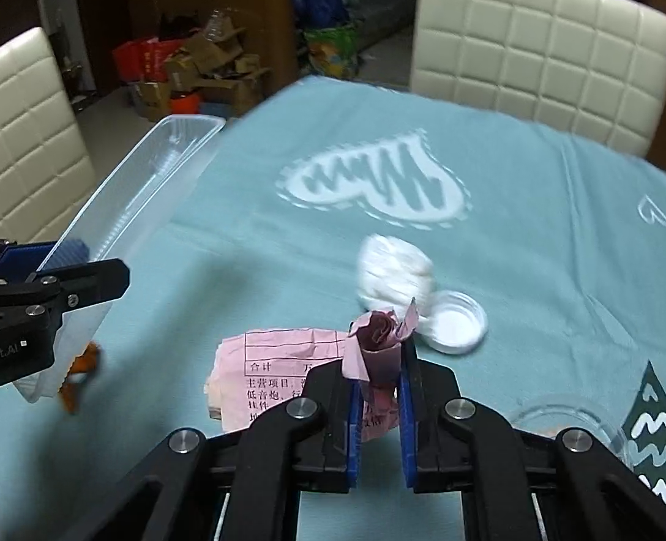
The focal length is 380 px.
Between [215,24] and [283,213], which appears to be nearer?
[283,213]

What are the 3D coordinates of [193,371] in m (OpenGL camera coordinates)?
(-0.087, -0.062, -0.216)

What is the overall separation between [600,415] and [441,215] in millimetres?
195

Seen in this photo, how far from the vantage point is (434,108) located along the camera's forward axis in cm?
42.9

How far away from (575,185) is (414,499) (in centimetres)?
32.3

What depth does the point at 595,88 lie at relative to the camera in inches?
15.52

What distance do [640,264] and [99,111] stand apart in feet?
11.604

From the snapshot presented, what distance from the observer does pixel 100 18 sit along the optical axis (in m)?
2.309

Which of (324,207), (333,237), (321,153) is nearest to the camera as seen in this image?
(333,237)

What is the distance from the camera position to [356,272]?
26.1 cm

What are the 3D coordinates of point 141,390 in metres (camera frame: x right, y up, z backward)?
(-0.122, -0.076, -0.207)

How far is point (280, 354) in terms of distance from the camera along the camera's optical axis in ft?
0.448

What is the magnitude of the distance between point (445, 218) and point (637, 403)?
20.4 cm

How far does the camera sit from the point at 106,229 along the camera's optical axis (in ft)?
0.612

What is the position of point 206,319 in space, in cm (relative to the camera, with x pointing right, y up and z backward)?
(-8.5, -3.3, -24.1)

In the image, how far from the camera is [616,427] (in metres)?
0.164

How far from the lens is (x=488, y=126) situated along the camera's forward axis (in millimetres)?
396

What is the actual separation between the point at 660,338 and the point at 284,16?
7.424ft

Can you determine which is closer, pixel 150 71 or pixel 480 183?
pixel 480 183

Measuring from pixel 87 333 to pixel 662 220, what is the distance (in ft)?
1.598

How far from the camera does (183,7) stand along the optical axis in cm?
186.3

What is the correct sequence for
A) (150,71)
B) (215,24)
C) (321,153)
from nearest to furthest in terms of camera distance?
(321,153)
(215,24)
(150,71)

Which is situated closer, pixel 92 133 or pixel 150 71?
pixel 150 71
